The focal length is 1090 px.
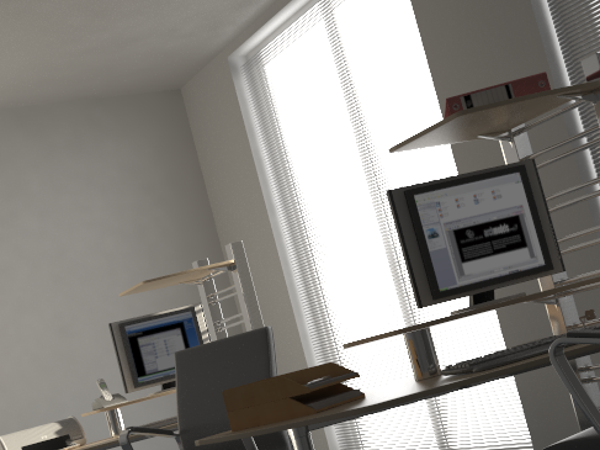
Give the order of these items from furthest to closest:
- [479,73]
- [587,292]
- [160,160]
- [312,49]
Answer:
[160,160] > [312,49] > [479,73] > [587,292]

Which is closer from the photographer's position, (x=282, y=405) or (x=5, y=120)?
(x=282, y=405)

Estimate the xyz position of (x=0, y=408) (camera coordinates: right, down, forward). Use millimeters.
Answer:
(-1891, 1161, 6889)

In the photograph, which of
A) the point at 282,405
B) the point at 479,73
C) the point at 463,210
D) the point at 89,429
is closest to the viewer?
the point at 282,405

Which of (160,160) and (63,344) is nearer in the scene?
(63,344)

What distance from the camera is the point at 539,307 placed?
5083 millimetres

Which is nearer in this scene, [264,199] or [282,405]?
[282,405]

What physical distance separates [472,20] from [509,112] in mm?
1833

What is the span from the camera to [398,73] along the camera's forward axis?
6.04 meters

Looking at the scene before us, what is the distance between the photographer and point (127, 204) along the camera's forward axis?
7.61m

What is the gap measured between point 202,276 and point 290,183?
1198 millimetres

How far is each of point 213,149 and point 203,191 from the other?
1.18 ft

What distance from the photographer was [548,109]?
3573 millimetres

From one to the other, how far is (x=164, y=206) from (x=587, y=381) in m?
4.52

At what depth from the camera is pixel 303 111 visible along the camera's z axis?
6955mm

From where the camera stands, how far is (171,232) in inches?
304

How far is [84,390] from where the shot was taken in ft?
23.5

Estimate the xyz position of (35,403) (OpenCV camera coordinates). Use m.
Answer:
(-1.70, 1.15, 7.00)

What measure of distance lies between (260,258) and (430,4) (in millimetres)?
2531

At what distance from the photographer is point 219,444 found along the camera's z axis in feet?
14.9

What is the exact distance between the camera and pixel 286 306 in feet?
23.6

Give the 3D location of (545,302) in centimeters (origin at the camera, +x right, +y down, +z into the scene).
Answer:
(83, 26, 370)

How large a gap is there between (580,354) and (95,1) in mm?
3838
